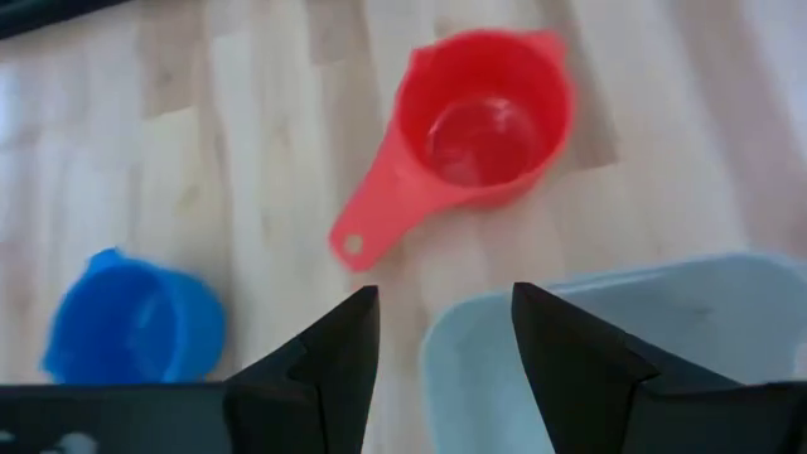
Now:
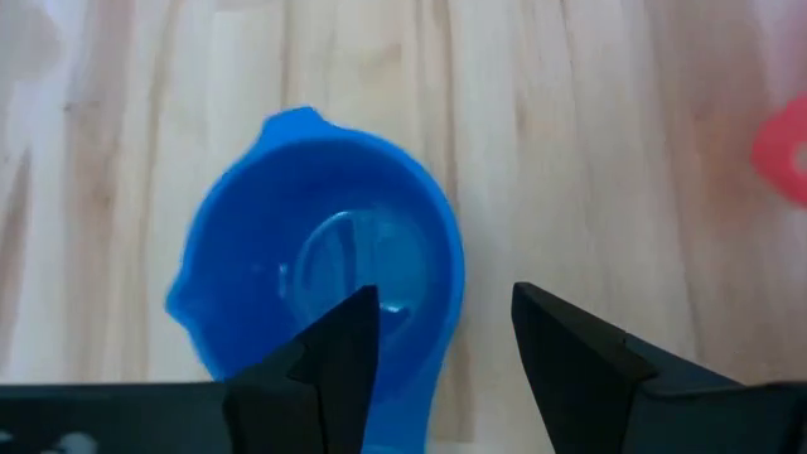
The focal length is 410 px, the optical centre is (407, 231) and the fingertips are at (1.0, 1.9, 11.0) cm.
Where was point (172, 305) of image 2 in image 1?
[45, 364]
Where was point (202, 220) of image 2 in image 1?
[61, 315]
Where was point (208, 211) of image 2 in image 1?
[65, 310]
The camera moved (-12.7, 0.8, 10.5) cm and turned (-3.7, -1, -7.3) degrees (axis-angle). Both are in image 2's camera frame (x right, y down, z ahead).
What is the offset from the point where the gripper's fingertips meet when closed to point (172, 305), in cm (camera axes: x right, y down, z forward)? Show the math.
Match in image 1: (45, 364)
Lens distortion: small
Corrected for the turn = (45, 364) rotated by (3.7, 1, 7.3) degrees = (51, 289)
Shift in x = 51 - 172 = -121 px
Pixels from centre = 51 - 407 = -356 px
Depth = (focal length · move right - pixels from centre · move ahead) / shift = (410 · (-12.7) - (-356) · 10.5) / (-121) = (-5207 - (-3738)) / (-121) = -1469 / (-121) = 12.1 cm
Right of the camera = (x - centre x) · depth / focal length = (172 - 407) · 12.1 / 410 = -6.9 cm
Down from the camera = (y - centre y) · depth / focal length = (305 - 231) · 12.1 / 410 = 2.2 cm
From the fingertips = (right, down, depth) - fingertips = (-6.9, 2.2, 12.1) - (1.0, 1.9, 11.0) = (-7.9, 0.3, 1.1) cm
Between the fingers? no
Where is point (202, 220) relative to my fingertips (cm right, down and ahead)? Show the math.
Match in image 1: (61, 315)
Lens distortion: small
Corrected for the turn = (61, 315) rotated by (3.7, 1, 7.3) degrees = (70, 244)
Shift in x = 70 - 202 = -132 px
Pixels from centre = 70 - 407 = -337 px
Depth = (focal length · move right - pixels from centre · move ahead) / shift = (410 · (-12.7) - (-337) · 10.5) / (-132) = (-5207 - (-3538.5)) / (-132) = -1668.5 / (-132) = 12.6 cm
Right of the camera = (x - centre x) · depth / focal length = (202 - 407) · 12.6 / 410 = -6.3 cm
Down from the camera = (y - centre y) · depth / focal length = (220 - 231) · 12.6 / 410 = -0.3 cm
From the fingertips = (right, down, depth) - fingertips = (-6.3, -0.3, 12.6) - (1.0, 1.9, 11.0) = (-7.3, -2.2, 1.6) cm
Between the fingers? no
